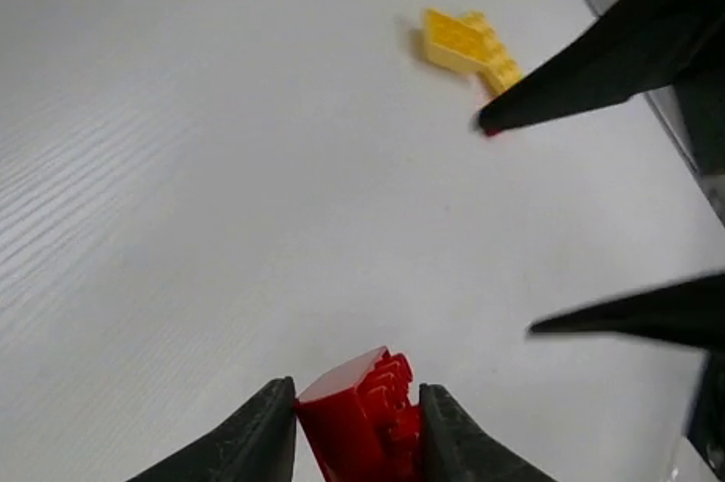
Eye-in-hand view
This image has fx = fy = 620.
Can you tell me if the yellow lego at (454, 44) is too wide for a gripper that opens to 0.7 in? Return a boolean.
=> True
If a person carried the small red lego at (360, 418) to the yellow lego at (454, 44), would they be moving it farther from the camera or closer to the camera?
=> Farther.
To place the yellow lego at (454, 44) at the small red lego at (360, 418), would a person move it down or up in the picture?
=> Down.
